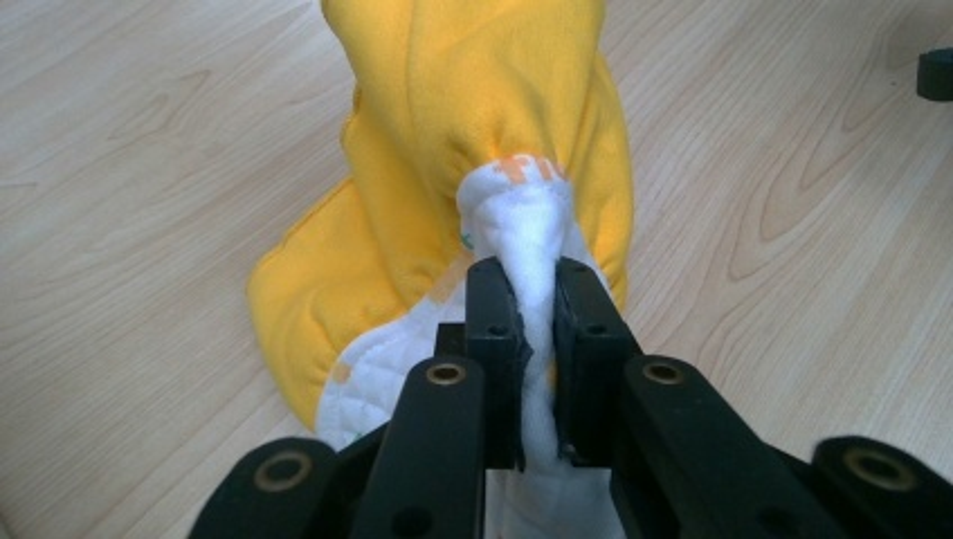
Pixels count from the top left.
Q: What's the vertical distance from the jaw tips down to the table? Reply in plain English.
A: To bring its tips level with the table, the hand must descend 9.7 cm.
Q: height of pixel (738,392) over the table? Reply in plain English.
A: Relative to the table, the height of pixel (738,392) is 0.0 cm.
